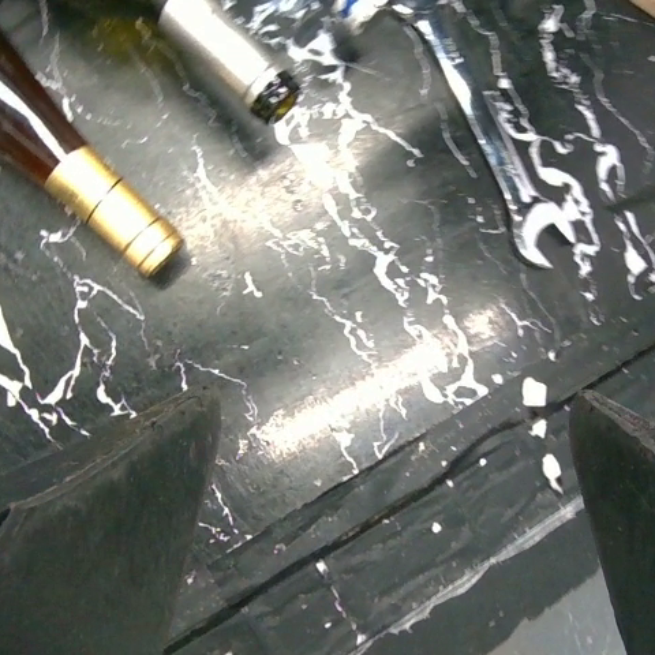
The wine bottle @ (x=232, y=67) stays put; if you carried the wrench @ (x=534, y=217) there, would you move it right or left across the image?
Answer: left
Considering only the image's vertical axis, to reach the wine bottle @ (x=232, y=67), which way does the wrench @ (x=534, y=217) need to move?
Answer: up
